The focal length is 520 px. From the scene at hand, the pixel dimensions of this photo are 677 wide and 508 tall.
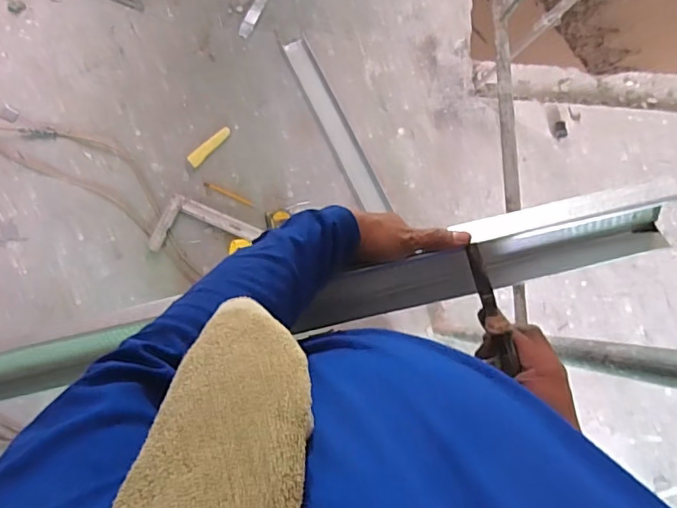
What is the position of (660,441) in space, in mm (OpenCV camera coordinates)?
(800, 467, 1367)

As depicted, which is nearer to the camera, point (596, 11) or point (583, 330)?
point (583, 330)

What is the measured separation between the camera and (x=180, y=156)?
1.290 metres

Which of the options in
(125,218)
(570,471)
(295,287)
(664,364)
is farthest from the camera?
(125,218)

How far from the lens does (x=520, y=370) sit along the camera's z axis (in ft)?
1.665

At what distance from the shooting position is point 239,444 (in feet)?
0.609

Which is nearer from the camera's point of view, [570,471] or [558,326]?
[570,471]

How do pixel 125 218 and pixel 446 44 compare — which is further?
pixel 446 44

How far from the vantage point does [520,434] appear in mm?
280

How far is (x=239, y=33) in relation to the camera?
133.0cm

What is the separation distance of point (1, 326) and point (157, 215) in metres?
0.454

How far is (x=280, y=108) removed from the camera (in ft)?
4.365

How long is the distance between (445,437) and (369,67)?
1.252 meters

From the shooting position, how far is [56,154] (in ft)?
4.075

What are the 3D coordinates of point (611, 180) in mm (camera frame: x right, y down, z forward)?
(706, -192, 1406)

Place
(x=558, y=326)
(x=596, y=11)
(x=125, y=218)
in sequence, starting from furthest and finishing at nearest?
(x=596, y=11) > (x=558, y=326) > (x=125, y=218)

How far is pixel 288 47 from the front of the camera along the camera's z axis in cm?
133.7

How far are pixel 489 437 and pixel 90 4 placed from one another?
147.4 cm

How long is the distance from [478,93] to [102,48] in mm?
1000

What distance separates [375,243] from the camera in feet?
1.612

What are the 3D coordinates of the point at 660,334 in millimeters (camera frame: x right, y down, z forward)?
(817, 205, 1395)

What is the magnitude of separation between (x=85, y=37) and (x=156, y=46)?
190 mm

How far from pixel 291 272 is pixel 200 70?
1.094 meters
